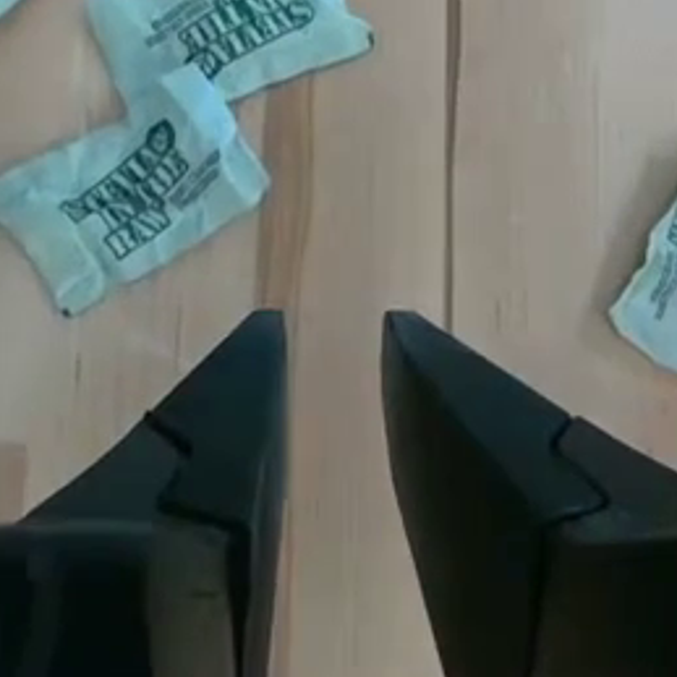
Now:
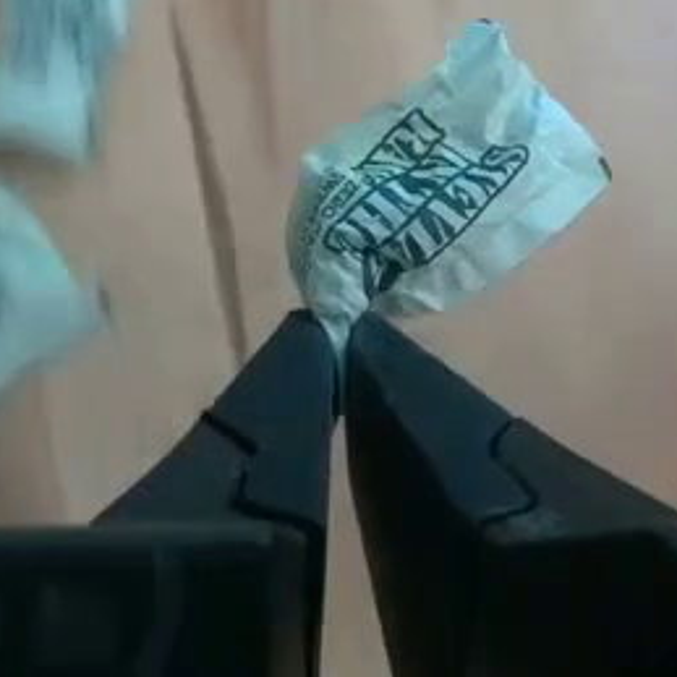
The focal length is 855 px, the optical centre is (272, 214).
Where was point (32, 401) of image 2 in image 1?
[306, 94]
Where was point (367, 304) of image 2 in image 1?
moved
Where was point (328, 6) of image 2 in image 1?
out of view
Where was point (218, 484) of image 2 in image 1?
on the gripper
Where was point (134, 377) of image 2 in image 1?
[378, 101]
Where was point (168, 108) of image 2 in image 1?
out of view
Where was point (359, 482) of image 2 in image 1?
on the gripper
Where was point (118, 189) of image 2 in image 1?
out of view
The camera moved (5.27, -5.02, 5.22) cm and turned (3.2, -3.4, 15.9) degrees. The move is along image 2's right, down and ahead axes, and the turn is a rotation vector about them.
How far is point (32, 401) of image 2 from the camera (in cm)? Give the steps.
In image 1: (306, 94)
Lens distortion: small
Without the rotation = (306, 94) rotated by (-3.2, 3.4, -15.9) degrees = (328, 130)
Parallax in x = 328 - 32 = 296 px
Pixels from centre = 328 - 272 = 56 px
Depth = (focal length * move right - pixels from centre * move ahead) / parallax = (855 * 5.27 - 56 * 5.22) / 296 = (4505.85 - 292.32) / 296 = 4213.53 / 296 = 14.2 cm
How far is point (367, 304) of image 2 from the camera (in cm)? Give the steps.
In image 1: it moved, so can't triangulate
Estimated depth: about 10.5 cm
